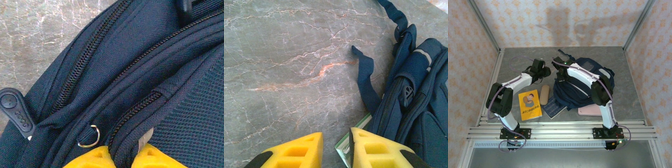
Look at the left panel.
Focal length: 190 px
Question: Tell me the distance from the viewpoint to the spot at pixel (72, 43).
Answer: 108 millimetres

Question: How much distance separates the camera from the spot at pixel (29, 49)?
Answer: 161 millimetres

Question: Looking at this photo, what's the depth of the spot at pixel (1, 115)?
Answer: 170 millimetres

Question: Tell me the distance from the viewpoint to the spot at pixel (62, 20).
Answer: 157 millimetres

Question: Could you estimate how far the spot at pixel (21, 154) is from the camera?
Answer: 112 millimetres

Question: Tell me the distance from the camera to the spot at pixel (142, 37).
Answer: 102 millimetres

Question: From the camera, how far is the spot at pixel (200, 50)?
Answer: 98 millimetres

